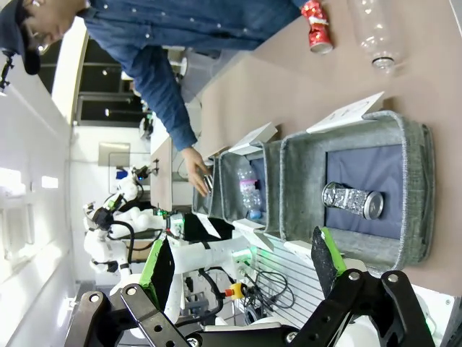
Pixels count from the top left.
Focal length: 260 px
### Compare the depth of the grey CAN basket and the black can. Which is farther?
the black can

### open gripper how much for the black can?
~0.04 meters

